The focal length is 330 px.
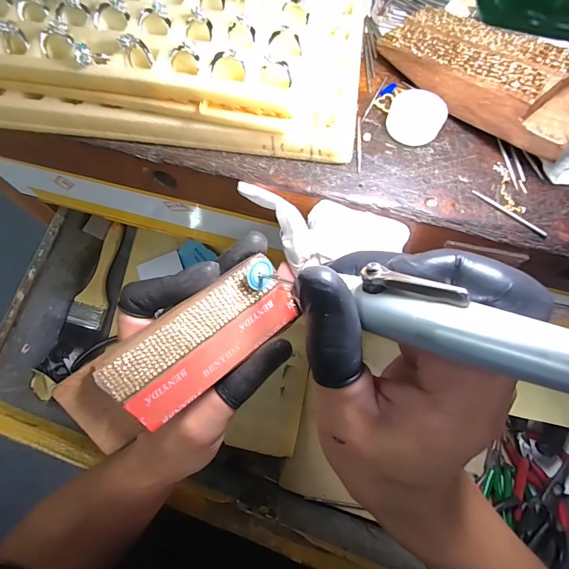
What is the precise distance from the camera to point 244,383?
188 mm

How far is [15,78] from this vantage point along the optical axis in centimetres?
19.5

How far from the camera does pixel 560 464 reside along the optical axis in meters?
0.339

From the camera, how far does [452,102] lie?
196mm

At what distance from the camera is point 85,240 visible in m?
0.425

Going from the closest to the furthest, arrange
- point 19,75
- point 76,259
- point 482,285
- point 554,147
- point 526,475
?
1. point 482,285
2. point 554,147
3. point 19,75
4. point 526,475
5. point 76,259

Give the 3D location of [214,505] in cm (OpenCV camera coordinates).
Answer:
(-6.6, 20.6, 30.5)

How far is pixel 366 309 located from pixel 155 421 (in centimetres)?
12.2

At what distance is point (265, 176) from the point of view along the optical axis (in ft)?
0.639

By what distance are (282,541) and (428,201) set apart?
31.2 centimetres

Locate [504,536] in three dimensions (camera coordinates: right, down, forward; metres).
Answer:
(0.124, 0.142, 0.184)

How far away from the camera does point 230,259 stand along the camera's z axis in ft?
0.619

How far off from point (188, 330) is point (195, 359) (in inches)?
0.62

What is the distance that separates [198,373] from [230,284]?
5.1 cm

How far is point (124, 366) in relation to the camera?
162 mm

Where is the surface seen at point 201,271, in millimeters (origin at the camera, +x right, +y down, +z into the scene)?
(-44, -7, 175)

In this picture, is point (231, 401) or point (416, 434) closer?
point (416, 434)

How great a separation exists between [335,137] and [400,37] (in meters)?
0.078

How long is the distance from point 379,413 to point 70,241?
16.48 inches

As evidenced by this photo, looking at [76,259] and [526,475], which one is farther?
[76,259]

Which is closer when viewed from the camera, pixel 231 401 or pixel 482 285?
pixel 482 285

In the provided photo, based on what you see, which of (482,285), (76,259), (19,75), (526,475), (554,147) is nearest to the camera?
(482,285)

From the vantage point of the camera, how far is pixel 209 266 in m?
0.178
